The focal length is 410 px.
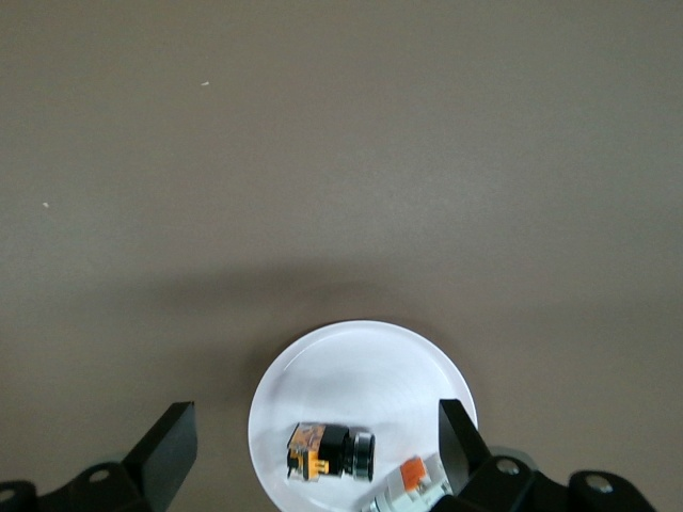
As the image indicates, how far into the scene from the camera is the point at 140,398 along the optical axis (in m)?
0.350

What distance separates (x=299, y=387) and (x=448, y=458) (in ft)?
0.747

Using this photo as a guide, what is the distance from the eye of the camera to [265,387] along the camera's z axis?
0.337 meters

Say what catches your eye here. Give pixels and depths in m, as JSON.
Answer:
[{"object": "switch", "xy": [329, 451], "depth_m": 0.313}, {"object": "plate", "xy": [363, 373], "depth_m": 0.344}]

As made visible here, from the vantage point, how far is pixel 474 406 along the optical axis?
33.9 cm

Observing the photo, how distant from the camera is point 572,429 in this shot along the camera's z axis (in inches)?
13.68

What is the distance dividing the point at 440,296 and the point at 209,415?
22.0cm

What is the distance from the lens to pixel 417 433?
1.135 feet

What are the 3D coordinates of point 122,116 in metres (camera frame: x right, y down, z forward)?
(-0.183, -0.117, 0.338)

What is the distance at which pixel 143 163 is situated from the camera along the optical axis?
0.340 meters

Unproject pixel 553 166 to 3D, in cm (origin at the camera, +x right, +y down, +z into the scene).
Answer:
(17.2, -7.5, 33.7)

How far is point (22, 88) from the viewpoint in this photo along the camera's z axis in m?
0.338

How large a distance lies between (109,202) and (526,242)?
34.8 centimetres

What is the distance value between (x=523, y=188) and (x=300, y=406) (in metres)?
0.259

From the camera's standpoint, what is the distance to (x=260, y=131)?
13.31 inches
